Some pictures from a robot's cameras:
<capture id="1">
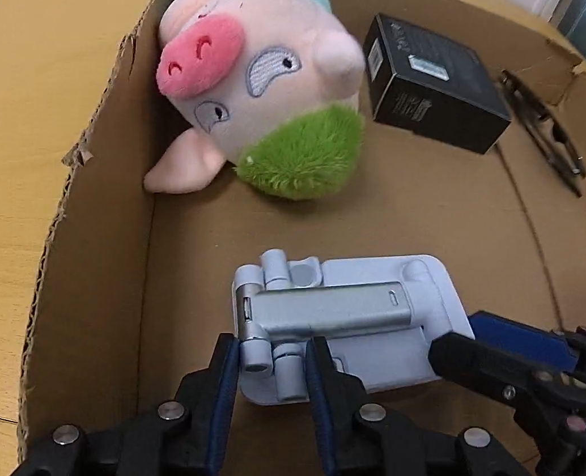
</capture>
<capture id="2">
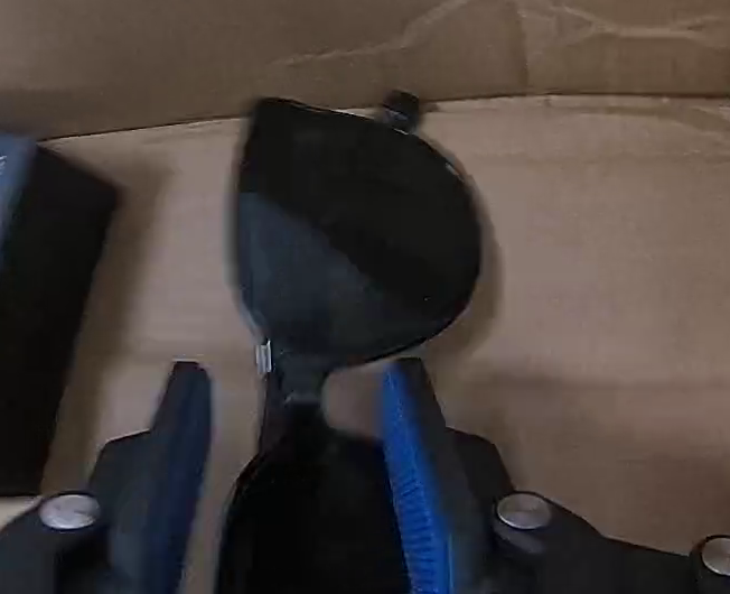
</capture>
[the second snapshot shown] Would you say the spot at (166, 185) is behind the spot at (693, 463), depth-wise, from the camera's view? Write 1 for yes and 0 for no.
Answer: 1
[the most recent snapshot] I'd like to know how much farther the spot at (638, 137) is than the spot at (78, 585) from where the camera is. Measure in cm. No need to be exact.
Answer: Close to 7 cm.
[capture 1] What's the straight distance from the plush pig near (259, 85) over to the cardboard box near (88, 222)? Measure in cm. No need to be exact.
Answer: Close to 8 cm.
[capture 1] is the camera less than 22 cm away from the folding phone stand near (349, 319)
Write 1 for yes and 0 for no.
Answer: 1
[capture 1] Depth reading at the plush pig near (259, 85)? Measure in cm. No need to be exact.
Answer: Estimated at 13 cm.
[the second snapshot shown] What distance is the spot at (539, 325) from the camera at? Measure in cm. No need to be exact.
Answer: The depth is 14 cm.
